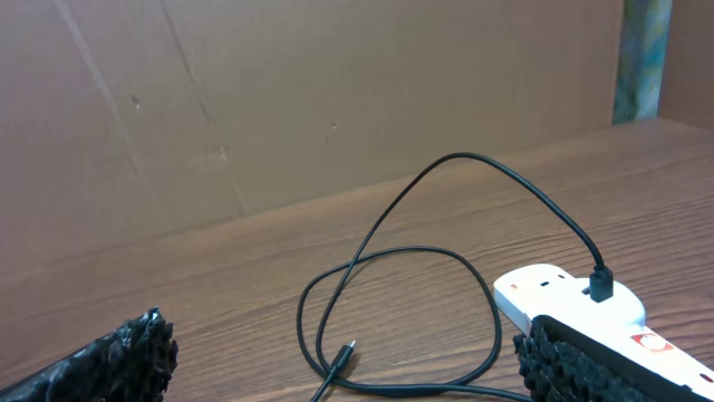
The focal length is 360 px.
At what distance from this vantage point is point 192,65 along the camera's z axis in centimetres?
54.8

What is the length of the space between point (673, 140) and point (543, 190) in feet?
0.76

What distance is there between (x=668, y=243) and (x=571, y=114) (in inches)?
13.31

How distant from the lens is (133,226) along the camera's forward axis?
25.36 inches

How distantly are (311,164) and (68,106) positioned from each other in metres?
0.39

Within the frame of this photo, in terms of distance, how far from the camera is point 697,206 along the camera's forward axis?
0.39 metres

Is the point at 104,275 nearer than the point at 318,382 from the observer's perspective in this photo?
No

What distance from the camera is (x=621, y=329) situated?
0.23 meters

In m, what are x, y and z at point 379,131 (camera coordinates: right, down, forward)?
(0.044, -0.114, 0.608)

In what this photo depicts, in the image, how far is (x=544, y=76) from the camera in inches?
23.29

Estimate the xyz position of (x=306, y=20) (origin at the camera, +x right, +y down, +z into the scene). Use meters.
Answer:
(-0.070, -0.264, 0.534)

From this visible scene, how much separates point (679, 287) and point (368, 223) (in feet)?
1.11

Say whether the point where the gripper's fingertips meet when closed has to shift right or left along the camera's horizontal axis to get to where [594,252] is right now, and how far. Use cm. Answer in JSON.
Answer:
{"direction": "right", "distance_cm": 15.3}

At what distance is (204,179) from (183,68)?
7.07 inches

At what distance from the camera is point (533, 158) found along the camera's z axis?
0.59 m

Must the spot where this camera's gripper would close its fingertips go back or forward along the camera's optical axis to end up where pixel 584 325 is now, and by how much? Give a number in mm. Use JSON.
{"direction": "forward", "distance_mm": 136}

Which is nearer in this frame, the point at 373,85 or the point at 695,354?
the point at 695,354

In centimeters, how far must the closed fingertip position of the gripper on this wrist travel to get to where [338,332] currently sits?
27.2

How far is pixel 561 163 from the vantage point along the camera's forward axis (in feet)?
1.80

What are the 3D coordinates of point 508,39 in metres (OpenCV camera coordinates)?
(0.243, -0.250, 0.565)

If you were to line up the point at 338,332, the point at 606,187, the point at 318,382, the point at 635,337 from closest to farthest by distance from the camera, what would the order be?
1. the point at 635,337
2. the point at 318,382
3. the point at 338,332
4. the point at 606,187

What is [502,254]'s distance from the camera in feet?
1.30

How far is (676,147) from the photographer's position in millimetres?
510

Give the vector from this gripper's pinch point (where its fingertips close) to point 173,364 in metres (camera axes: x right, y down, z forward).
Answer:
(-0.048, 0.009, 0.000)

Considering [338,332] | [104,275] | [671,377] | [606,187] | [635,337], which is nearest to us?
[671,377]

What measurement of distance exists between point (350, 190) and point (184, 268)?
29.3 cm

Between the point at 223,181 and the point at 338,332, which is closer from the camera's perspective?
the point at 338,332
